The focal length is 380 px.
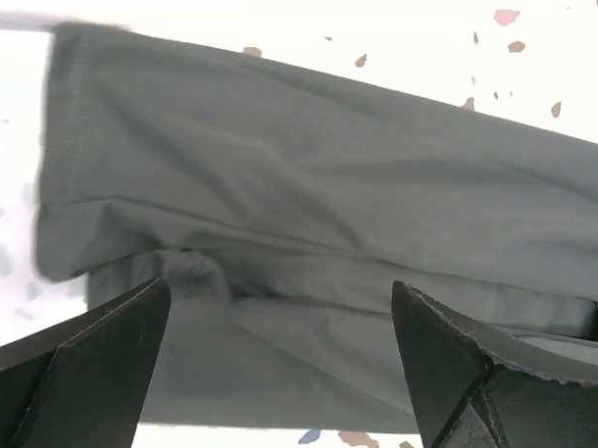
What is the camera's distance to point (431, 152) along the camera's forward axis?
0.242 m

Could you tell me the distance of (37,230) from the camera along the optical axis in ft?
0.609

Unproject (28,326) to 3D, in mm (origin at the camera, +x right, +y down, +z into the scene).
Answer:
(-141, 54, 198)

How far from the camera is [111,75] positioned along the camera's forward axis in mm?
196

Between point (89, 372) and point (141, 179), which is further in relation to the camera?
point (141, 179)

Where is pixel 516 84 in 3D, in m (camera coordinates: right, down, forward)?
(0.145, -0.093, 0.252)

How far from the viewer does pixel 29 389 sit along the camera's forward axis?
71mm

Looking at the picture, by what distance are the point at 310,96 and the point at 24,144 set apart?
0.495ft

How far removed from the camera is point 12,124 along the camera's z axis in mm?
188

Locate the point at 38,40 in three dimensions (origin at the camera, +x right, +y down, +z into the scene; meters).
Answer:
(-0.129, -0.091, 0.188)

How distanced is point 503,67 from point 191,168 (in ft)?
0.689

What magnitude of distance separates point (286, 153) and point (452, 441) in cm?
16.5

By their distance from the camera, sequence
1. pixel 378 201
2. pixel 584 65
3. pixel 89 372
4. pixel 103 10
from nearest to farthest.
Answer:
pixel 89 372
pixel 103 10
pixel 378 201
pixel 584 65

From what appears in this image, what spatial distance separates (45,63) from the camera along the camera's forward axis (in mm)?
189

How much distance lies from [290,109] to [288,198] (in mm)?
51

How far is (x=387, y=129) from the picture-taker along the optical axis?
233 mm

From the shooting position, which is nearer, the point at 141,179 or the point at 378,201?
the point at 141,179

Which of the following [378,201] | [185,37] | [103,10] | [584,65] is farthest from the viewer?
[584,65]

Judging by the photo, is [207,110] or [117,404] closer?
[117,404]

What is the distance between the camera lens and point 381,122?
232 millimetres

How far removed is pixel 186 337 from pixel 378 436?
0.144 metres

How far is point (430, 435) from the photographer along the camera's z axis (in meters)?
0.105

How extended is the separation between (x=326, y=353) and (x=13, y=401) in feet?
0.621
